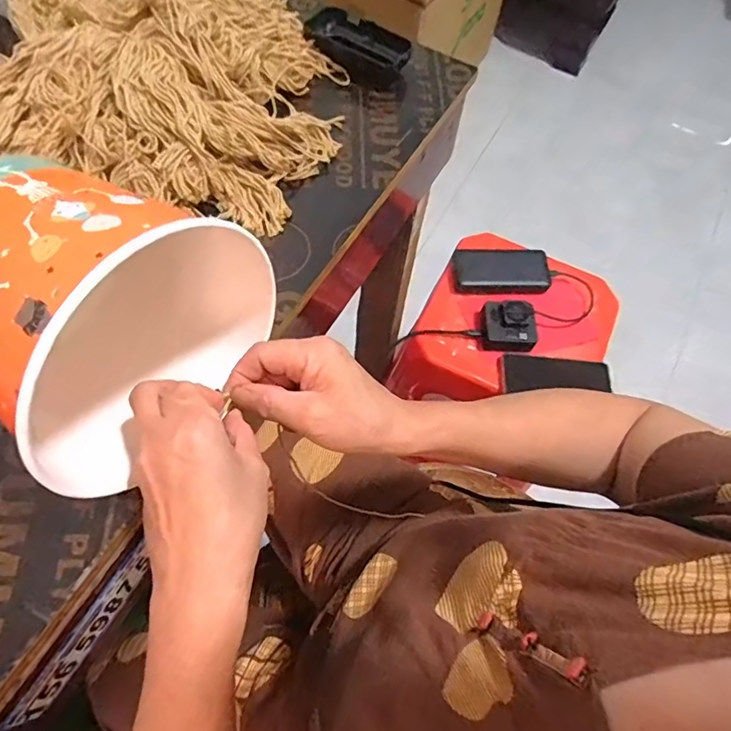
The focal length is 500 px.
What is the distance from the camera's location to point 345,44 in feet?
1.685

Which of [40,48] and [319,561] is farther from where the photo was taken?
[319,561]

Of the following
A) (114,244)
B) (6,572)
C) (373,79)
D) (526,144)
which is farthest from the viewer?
(526,144)

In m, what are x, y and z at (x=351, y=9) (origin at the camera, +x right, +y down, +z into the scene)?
(-0.037, -0.920, 1.294)

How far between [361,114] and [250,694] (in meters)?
0.567

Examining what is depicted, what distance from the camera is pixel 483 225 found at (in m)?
1.827

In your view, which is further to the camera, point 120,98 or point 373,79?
point 373,79

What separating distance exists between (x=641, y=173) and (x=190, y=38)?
6.082 ft

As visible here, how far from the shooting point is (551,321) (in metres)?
0.806

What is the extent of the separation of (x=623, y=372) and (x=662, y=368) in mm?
105

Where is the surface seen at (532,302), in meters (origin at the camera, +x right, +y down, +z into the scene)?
(0.273, -0.103, 0.820)

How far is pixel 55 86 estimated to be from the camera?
15.89 inches

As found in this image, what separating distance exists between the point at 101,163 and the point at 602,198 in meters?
1.887

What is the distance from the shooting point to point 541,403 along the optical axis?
1.269ft

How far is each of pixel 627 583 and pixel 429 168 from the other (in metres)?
0.531

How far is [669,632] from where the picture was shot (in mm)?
218

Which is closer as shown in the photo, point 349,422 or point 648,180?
point 349,422

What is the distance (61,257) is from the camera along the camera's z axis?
0.709 feet

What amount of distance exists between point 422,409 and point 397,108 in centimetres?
32.3

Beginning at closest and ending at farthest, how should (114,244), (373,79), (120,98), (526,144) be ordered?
(114,244), (120,98), (373,79), (526,144)

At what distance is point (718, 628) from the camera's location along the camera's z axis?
20.9 centimetres

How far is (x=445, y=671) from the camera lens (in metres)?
0.267

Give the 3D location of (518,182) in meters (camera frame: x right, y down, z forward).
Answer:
(0.568, -0.679, 1.859)
